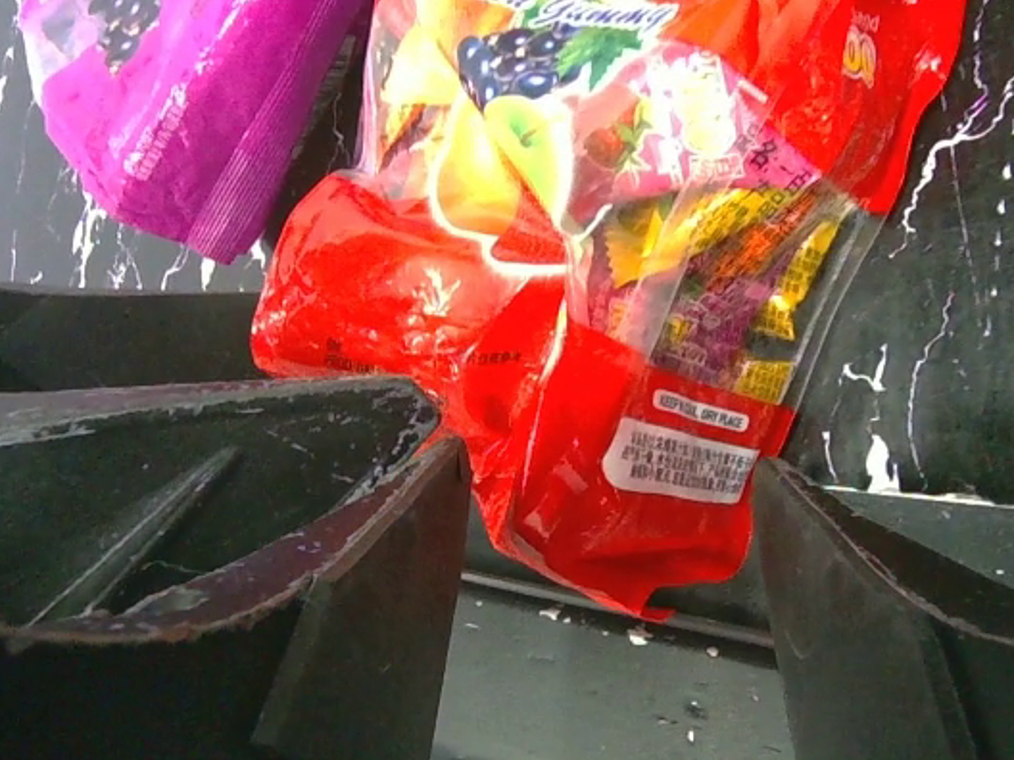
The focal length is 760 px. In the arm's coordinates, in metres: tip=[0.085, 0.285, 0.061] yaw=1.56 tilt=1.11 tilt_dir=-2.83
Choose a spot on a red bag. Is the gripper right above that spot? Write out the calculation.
Red bag: pixel (625, 150)
Where the gripper would land: (603, 478)
Gap right in the image ~ 0.019 m
Gap up in the image ~ 0.054 m
Image right, in the arm's axes = (cos(yaw), sin(yaw)) = (cos(1.56), sin(1.56)) = (0.011, 1.000)
Image up, in the arm's axes = (-sin(yaw), cos(yaw)) = (-1.000, 0.011)
Move = gap right * image right + gap up * image up = 0.019 * (0.011, 1.000) + 0.054 * (-1.000, 0.011) = (-0.054, 0.020) m
Goal = tip + move = (0.085, 0.285) + (-0.054, 0.020) = (0.031, 0.305) m
Distance to move = sqrt((-0.054)**2 + 0.020**2) = 0.058 m
Lined up (within 0.02 m)? 0.058 >= 0.02, so no
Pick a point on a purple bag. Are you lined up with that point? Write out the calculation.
Purple bag: pixel (185, 31)
Where the gripper would land: (603, 478)
Gap right in the image ~ -0.147 m
Gap up in the image ~ 0.141 m
Image right, in the arm's axes = (cos(yaw), sin(yaw)) = (cos(1.56), sin(1.56)) = (0.011, 1.000)
Image up, in the arm's axes = (-sin(yaw), cos(yaw)) = (-1.000, 0.011)
Move = gap right * image right + gap up * image up = -0.147 * (0.011, 1.000) + 0.141 * (-1.000, 0.011) = (-0.143, -0.145) m
Goal = tip + move = (0.085, 0.285) + (-0.143, -0.145) = (-0.058, 0.140) m
Distance to move = sqrt((-0.143)**2 + (-0.145)**2) = 0.204 m
Lined up (within 0.02 m)? 0.204 >= 0.02, so no
